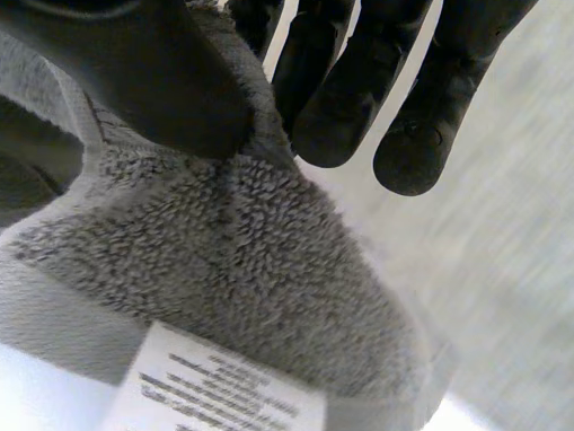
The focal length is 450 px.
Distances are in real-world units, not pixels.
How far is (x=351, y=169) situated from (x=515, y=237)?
222 mm

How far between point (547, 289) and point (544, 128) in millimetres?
189

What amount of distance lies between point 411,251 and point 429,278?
41 mm

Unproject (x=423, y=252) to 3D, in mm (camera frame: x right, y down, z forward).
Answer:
(179, 48, 593)

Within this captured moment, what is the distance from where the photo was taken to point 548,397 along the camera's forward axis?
21.42 inches

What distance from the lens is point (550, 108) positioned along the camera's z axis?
517 millimetres

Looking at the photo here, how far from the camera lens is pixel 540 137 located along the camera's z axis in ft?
1.718

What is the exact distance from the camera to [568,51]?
0.504 m

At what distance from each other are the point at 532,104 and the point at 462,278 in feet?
0.738

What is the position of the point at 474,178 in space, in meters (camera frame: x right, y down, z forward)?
(0.232, -0.046, 0.559)

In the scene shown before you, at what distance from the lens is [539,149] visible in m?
0.526

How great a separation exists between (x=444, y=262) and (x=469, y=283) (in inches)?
1.53

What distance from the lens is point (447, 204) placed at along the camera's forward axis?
1.889 feet

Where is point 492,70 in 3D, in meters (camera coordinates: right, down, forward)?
(0.249, -0.176, 0.539)

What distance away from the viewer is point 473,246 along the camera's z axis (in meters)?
0.567

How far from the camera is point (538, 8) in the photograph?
0.512m

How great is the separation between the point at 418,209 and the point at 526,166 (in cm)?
13.4

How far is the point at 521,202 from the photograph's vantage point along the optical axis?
53.9 centimetres
